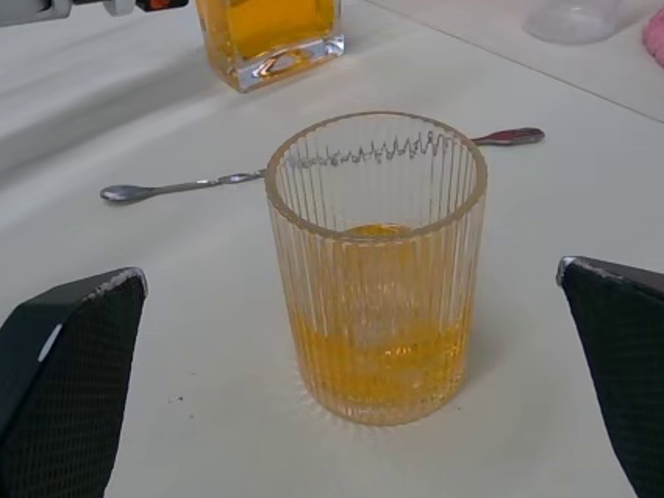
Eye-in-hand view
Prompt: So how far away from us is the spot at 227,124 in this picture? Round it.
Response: 39 cm

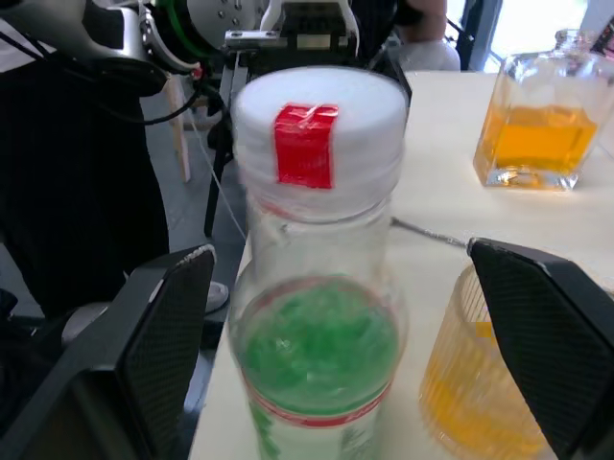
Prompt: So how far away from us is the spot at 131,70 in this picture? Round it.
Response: 36 cm

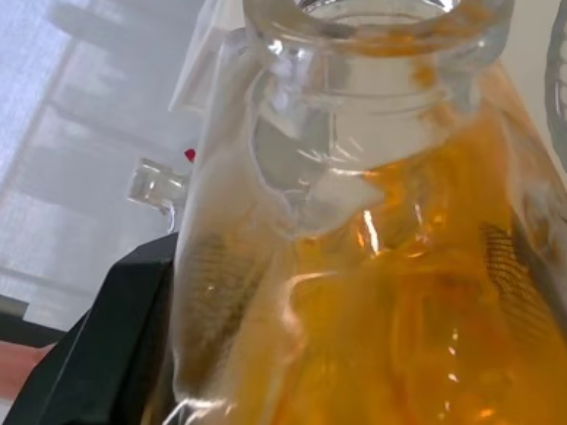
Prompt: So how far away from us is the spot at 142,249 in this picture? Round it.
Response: 8 cm

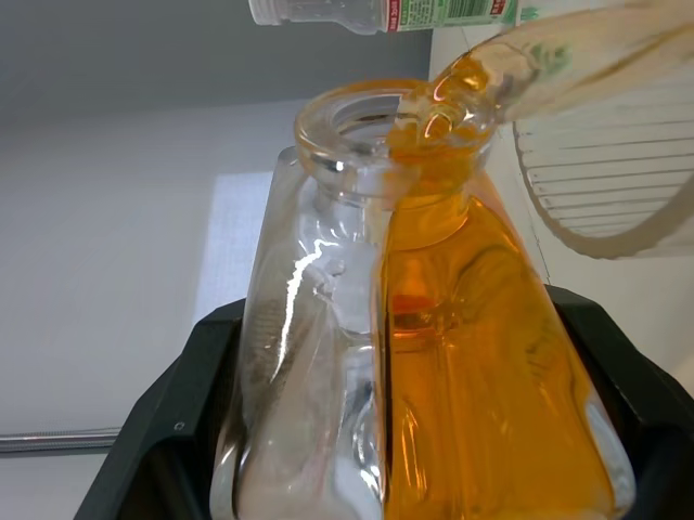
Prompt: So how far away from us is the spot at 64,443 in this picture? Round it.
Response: 69 cm

